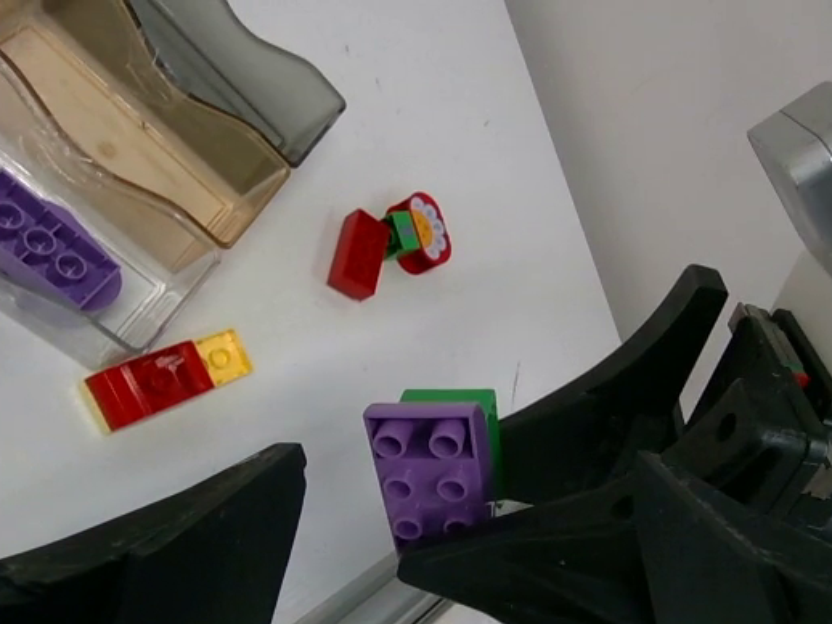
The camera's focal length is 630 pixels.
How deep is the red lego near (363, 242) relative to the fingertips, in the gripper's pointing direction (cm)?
Along where the gripper points, the separation between its tips and the red lego near (363, 242) is 31.5 cm.

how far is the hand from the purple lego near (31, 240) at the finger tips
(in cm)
The separation between the fingertips and the purple lego near (31, 240) measures 27.6 cm.

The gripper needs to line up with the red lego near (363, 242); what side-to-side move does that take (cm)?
For the fingers to line up with the red lego near (363, 242), the hand should shift 9.4 cm to the left.

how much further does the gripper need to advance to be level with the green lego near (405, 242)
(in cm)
The approach depth from the fingertips to the green lego near (405, 242) is about 33.3 cm.

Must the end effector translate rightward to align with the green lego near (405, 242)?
Nope.

